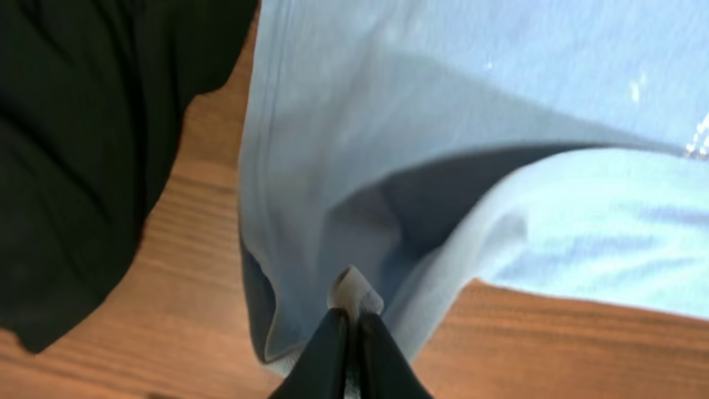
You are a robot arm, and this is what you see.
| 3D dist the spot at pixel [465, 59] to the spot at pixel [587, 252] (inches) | 5.6 |
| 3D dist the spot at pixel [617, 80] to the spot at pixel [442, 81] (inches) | 3.7 |
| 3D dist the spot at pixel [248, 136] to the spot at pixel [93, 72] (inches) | 3.0 |
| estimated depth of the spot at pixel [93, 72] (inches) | 6.8 |
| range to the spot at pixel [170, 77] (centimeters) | 17.7 |
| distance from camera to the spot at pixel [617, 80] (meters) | 0.189 |
